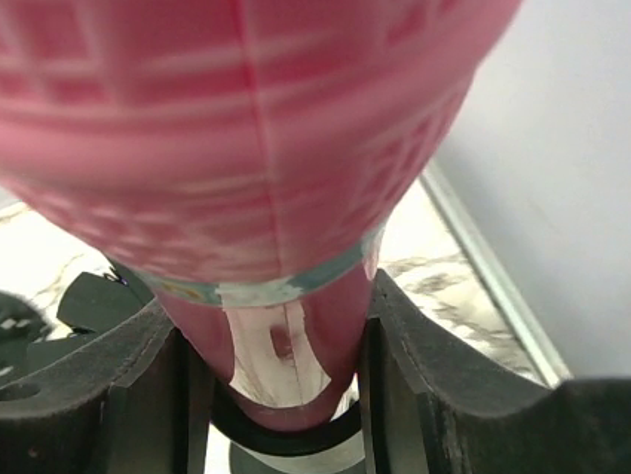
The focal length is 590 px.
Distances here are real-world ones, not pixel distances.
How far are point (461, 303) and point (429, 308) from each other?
0.026 meters

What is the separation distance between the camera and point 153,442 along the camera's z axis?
86 mm

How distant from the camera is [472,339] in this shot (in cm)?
47.1

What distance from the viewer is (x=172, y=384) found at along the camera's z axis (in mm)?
96

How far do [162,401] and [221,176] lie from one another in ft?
0.169

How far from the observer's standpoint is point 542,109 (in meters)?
0.361

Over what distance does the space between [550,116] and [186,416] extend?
321mm

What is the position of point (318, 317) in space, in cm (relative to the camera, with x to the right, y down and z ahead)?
(0.0, 1.2, 8.8)

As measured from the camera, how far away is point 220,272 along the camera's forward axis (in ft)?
0.227

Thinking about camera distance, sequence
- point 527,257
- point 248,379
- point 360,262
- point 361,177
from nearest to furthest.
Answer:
1. point 361,177
2. point 360,262
3. point 248,379
4. point 527,257

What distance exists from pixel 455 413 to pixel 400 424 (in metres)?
0.031

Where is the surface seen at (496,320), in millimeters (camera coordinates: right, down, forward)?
(147, 67, 477)

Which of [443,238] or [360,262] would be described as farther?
[443,238]

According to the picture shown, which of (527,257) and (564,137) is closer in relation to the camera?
(564,137)

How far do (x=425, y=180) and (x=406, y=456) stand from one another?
0.474 metres

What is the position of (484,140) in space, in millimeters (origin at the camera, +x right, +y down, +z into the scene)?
(134, -77, 460)

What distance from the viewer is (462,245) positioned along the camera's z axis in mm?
509

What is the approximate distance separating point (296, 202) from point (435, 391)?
0.098 ft

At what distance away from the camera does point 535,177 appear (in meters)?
0.408

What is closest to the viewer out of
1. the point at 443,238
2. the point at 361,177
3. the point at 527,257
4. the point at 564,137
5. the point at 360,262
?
the point at 361,177

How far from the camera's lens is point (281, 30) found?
0.142 feet

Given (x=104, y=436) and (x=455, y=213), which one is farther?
(x=455, y=213)

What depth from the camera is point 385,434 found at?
0.100m
